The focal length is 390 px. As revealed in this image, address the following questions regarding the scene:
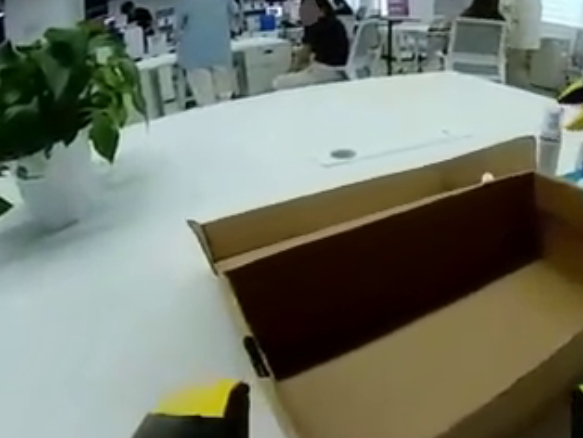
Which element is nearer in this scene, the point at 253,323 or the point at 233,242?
the point at 253,323

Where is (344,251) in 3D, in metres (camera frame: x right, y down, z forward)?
(0.037, 0.023, 0.271)

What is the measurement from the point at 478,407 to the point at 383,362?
13.7cm

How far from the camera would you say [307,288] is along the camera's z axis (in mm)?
271

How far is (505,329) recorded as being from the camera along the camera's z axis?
0.865 feet

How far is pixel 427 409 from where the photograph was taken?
22.3 cm

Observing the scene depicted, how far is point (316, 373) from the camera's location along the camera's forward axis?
0.880 feet

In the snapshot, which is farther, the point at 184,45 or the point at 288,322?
the point at 184,45

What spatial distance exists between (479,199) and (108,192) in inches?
23.29

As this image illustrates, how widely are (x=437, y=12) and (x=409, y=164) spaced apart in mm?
6036

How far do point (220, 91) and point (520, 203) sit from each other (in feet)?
9.151

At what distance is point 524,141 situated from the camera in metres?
0.328

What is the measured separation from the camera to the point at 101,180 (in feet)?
2.269

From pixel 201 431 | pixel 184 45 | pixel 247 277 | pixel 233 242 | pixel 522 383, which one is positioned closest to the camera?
pixel 201 431

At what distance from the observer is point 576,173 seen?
1.302 feet

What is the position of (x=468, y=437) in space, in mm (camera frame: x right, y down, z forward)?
(72, 100, 144)

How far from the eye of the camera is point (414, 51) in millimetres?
2894

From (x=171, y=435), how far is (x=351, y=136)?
0.664m

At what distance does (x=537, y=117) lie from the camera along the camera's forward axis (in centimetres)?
71.7

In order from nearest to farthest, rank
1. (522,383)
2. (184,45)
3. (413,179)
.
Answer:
(522,383)
(413,179)
(184,45)

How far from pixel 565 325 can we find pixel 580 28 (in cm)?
481.8

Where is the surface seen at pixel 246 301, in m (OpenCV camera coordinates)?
(-0.032, 0.054, 0.258)

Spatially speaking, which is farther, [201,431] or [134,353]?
[134,353]
